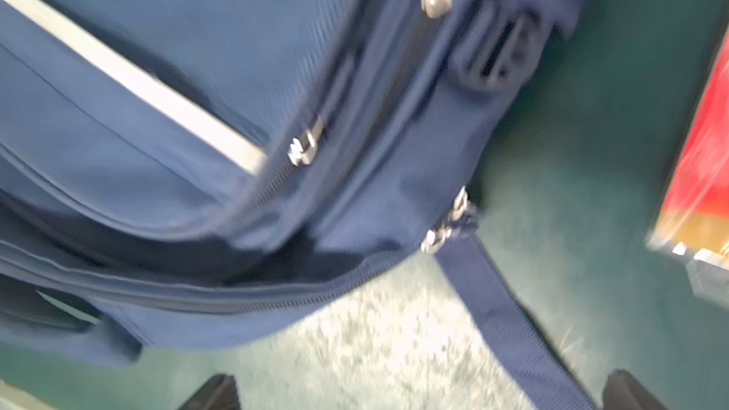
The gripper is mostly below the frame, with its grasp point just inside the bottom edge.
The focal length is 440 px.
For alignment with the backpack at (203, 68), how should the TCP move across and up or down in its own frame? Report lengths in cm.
left by 7.5, up by 4.2
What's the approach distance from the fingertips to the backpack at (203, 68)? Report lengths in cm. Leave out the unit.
10.0
